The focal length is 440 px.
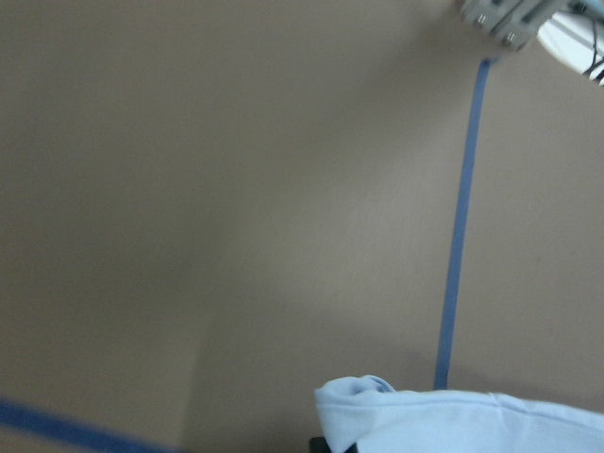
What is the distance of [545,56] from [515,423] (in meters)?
0.342

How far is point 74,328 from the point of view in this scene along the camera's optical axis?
22.0 cm

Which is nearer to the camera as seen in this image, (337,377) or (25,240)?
(25,240)

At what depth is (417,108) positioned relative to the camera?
1.134ft

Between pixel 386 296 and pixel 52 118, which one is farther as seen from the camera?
pixel 386 296

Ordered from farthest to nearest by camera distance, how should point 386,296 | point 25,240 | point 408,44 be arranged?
point 408,44 > point 386,296 > point 25,240

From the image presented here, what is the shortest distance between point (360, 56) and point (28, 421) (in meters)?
0.315

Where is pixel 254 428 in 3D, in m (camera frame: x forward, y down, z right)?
(0.233, 0.106, -0.026)

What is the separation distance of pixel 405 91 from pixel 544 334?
21.0 cm

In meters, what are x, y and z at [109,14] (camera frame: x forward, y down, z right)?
(0.281, -0.138, -0.123)

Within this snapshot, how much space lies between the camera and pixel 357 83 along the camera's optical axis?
33.3cm

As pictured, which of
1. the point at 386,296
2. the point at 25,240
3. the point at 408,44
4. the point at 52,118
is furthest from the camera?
the point at 408,44

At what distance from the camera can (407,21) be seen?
37.1 cm

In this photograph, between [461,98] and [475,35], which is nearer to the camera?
[461,98]

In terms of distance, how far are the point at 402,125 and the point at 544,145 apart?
14.3cm

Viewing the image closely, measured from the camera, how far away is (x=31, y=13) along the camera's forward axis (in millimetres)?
264

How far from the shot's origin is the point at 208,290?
0.814ft

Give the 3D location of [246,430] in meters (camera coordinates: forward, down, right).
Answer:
(0.232, 0.106, -0.029)

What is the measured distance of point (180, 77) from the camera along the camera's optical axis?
0.932 ft

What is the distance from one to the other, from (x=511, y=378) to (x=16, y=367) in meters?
0.293

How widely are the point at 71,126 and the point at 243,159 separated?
0.100 m

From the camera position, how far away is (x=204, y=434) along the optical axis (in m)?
0.224

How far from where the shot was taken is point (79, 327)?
0.726ft
